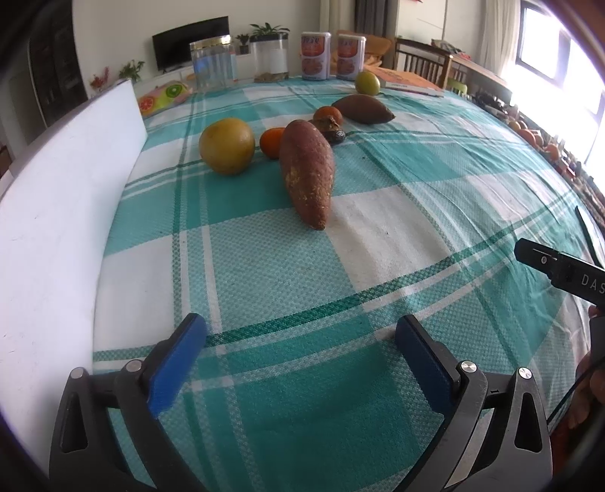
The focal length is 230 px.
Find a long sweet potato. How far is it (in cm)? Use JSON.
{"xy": [308, 172], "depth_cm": 14.4}
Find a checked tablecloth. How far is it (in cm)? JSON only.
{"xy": [378, 227], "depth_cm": 15.1}
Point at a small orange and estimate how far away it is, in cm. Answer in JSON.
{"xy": [272, 141], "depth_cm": 18.7}
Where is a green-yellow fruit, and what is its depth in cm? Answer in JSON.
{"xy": [366, 81], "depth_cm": 33.1}
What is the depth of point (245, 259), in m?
0.14
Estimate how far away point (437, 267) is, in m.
0.13
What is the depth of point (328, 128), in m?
0.20
